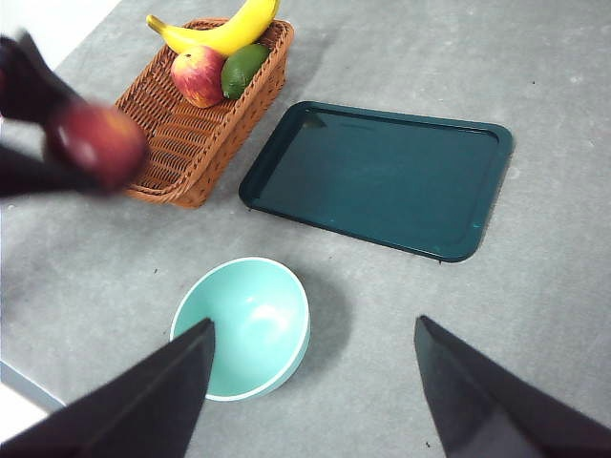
**Question:** Tell me how to nudge the arm so it's aiming right at the plum located at (100, 142). (Unit: cm)
**Answer:** 12.2 centimetres left / 2.8 centimetres up.

**Question:** What is the depth value of the bowl located at (244, 324) (cm)?
**Answer:** 40.6 centimetres.

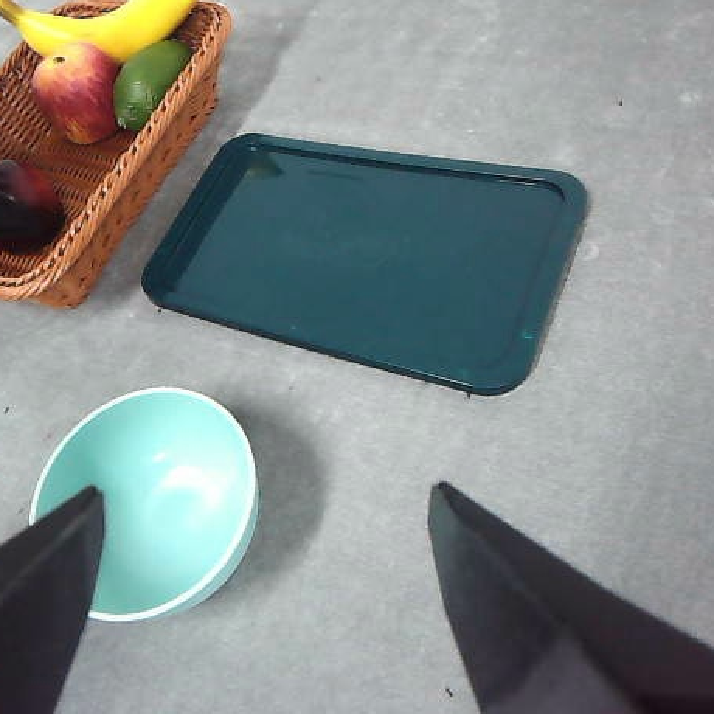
**Question:** What is the depth value of the basket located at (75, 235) (cm)?
**Answer:** 45.4 centimetres.

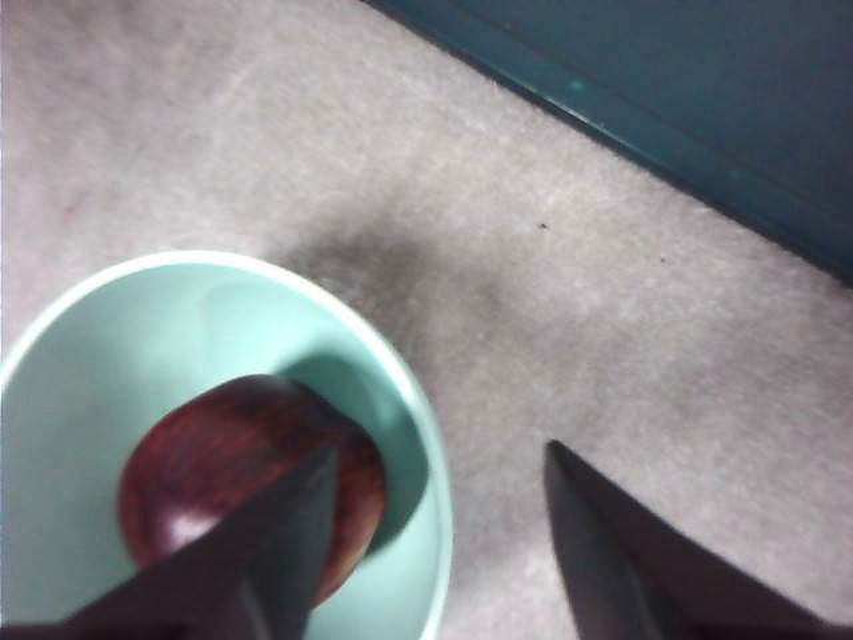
**Question:** What is the depth value of the plum located at (241, 467) (cm)?
**Answer:** 13.3 centimetres.

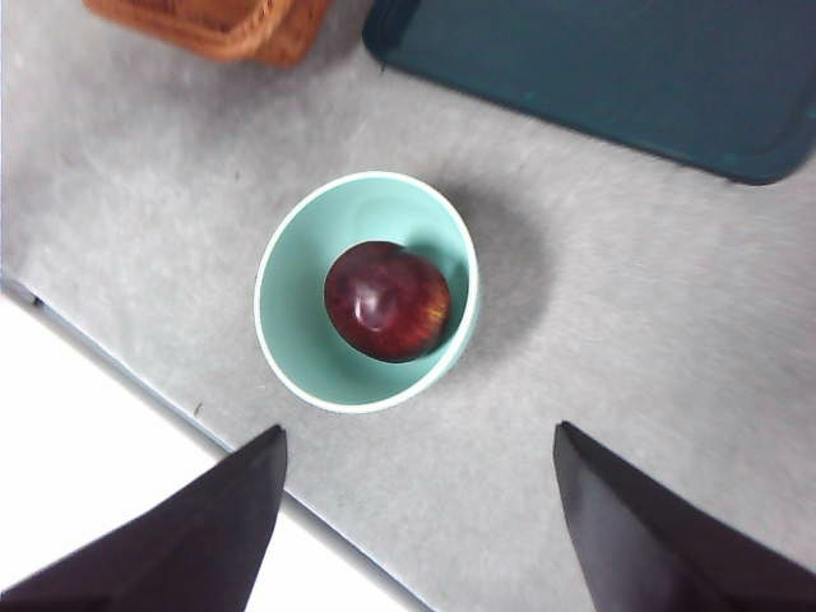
**Question:** What is the depth value of the bowl located at (296, 346) (cm)?
**Answer:** 30.5 centimetres.

